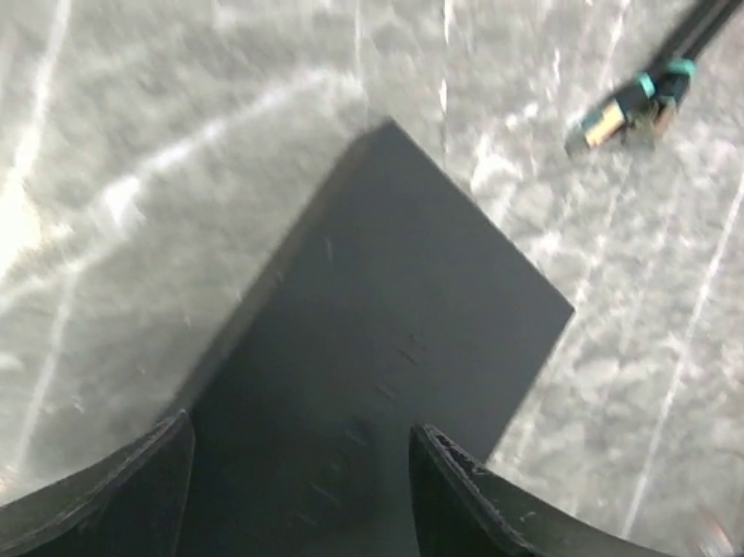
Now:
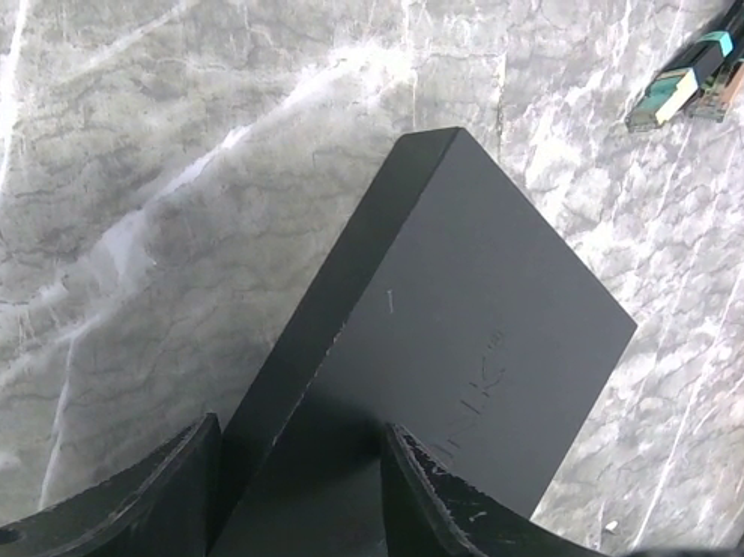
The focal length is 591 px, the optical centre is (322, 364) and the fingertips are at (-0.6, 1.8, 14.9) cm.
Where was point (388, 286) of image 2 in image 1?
[328, 237]
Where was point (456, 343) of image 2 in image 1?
[392, 295]
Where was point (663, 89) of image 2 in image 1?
[592, 118]
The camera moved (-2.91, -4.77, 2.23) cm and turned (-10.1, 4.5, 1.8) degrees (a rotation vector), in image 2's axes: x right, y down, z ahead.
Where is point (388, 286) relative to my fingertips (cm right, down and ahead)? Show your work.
In image 1: (328, 237)
Lens distortion: small
Without the rotation = (328, 237) rotated by (10.1, -4.5, -1.8) degrees = (274, 123)
Shift in y = 123 − 286 = -163 px
Pixels from centre = 123 − 364 = -241 px
Depth = (focal length × move down − pixels from centre × move ahead) ÷ shift = (591 × (-4.77) − (-241) × 2.23) ÷ (-163) = (-2819.07 − (-537.43)) ÷ (-163) = -2281.64 ÷ (-163) = 14.0 cm
Right of the camera = (x − centre x) × depth ÷ focal length = (388 − 322) × 14.0 ÷ 591 = 1.6 cm
Down from the camera = (y − centre y) × depth ÷ focal length = (286 − 364) × 14.0 ÷ 591 = -1.8 cm
From the fingertips = (right, down, depth) − fingertips = (1.6, -1.8, 14.0) − (-0.6, 1.8, 14.9) = (2.2, -3.6, -0.9) cm
Between the fingers? no
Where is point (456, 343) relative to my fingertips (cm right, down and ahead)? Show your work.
In image 1: (392, 295)
Lens distortion: small
Without the rotation = (392, 295) rotated by (10.1, -4.5, -1.8) degrees = (343, 185)
Shift in y = 185 − 343 = -158 px
Pixels from centre = 185 − 364 = -179 px
Depth = (focal length × move down − pixels from centre × move ahead) ÷ shift = (591 × (-4.77) − (-179) × 2.23) ÷ (-158) = (-2819.07 − (-399.17)) ÷ (-158) = -2419.9 ÷ (-158) = 15.3 cm
Right of the camera = (x − centre x) × depth ÷ focal length = (456 − 322) × 15.3 ÷ 591 = 3.5 cm
Down from the camera = (y − centre y) × depth ÷ focal length = (343 − 364) × 15.3 ÷ 591 = -0.5 cm
From the fingertips = (right, down, depth) − fingertips = (3.5, -0.5, 15.3) − (-0.6, 1.8, 14.9) = (4.1, -2.3, 0.4) cm
Between the fingers? no
